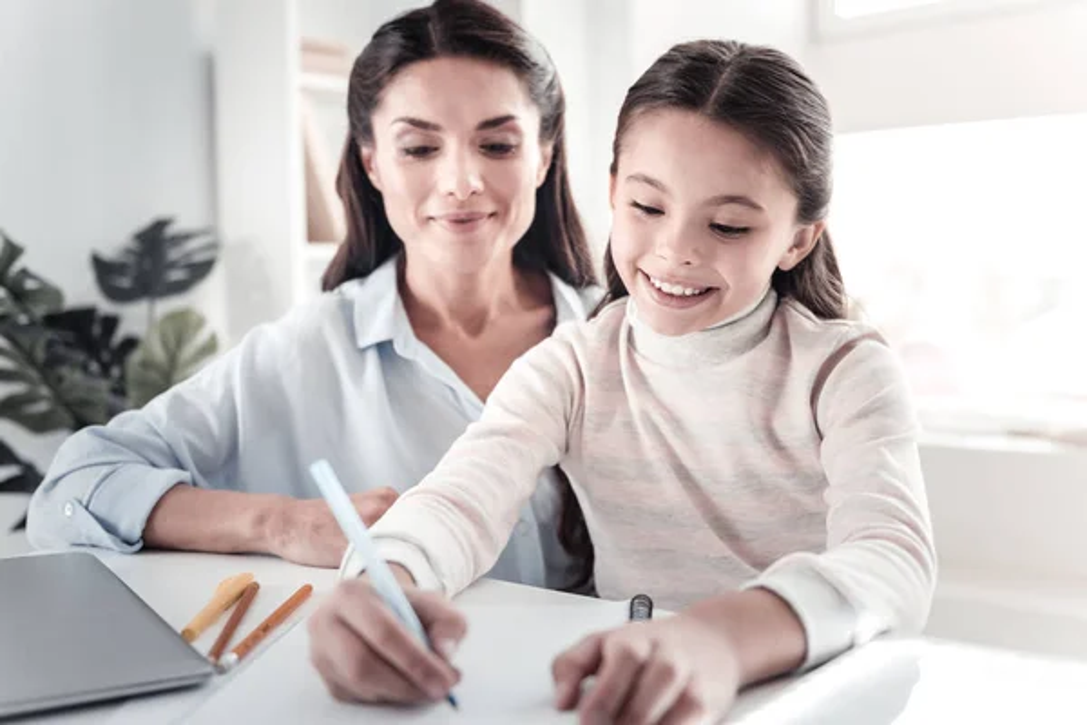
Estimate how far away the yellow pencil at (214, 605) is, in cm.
77.1
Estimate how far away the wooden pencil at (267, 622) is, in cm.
72.3
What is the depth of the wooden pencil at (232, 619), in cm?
73.6
